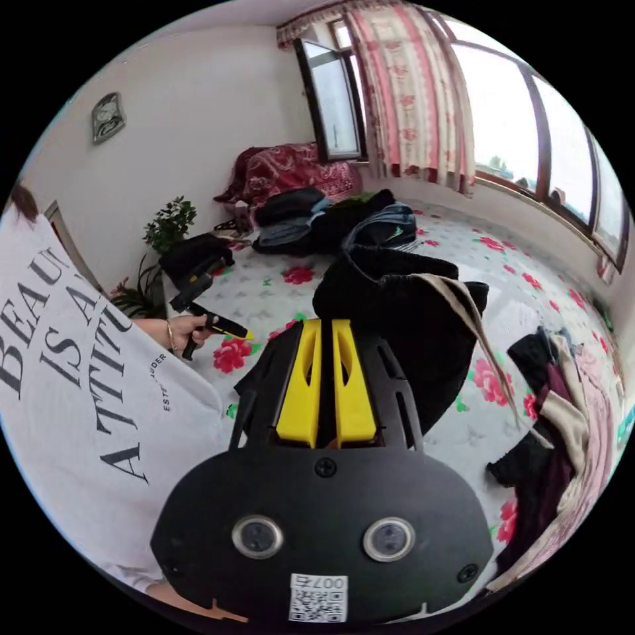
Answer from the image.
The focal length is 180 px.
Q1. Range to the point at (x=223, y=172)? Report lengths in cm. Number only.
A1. 138.9

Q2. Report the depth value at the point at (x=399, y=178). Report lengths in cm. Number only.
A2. 144.8

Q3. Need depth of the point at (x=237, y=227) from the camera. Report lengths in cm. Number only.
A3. 145.7

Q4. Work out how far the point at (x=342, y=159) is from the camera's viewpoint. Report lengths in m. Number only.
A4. 1.586

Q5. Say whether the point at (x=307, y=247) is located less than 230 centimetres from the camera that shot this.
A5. Yes

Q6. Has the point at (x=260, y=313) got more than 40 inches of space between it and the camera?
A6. No

